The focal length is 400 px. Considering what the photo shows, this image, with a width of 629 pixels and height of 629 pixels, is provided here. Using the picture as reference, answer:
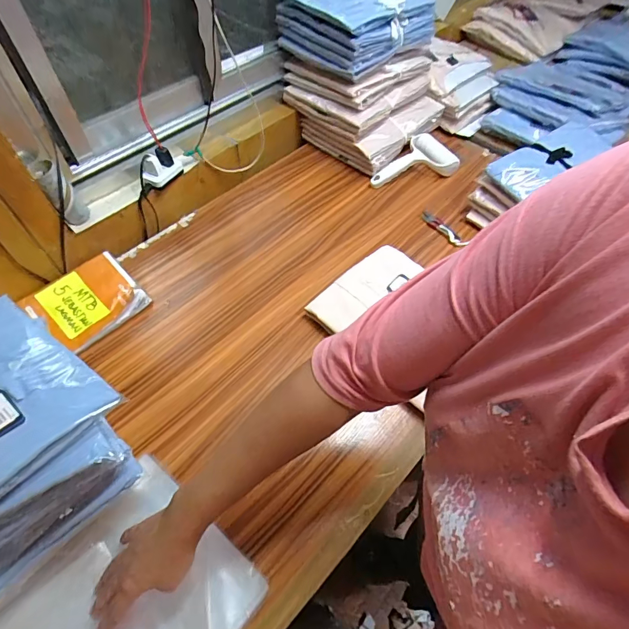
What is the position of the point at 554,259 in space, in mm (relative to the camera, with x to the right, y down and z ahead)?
(138, -32, 230)

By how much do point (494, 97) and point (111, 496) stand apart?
1.123m

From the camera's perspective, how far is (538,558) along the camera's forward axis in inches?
8.88

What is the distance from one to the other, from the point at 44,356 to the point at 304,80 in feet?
2.452

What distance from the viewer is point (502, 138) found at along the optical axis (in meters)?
0.941

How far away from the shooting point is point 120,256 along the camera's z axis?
73.9cm

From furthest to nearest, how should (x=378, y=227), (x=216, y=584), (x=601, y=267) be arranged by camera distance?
(x=378, y=227) → (x=216, y=584) → (x=601, y=267)

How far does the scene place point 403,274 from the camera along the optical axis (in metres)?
0.688

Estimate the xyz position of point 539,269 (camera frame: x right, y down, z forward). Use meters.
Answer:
(0.134, -0.027, 0.238)

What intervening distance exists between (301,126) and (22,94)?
0.532 m

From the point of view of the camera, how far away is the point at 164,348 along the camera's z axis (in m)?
0.639

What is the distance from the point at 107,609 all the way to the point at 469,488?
1.289 feet

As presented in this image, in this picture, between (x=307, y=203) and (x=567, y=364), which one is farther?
(x=307, y=203)

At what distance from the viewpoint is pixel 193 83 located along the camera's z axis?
30.17 inches

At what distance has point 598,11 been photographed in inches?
50.12

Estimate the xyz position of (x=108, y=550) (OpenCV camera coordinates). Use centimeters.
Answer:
(-24.5, 28.0, 47.6)

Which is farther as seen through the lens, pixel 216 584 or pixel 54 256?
pixel 54 256

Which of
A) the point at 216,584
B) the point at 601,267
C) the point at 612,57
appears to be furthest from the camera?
the point at 612,57

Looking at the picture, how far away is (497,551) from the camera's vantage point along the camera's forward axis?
0.242m

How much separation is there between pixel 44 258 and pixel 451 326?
2.174 ft

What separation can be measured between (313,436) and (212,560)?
233 mm

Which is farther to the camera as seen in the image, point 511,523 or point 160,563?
point 160,563

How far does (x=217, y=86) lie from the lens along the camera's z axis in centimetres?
80.2
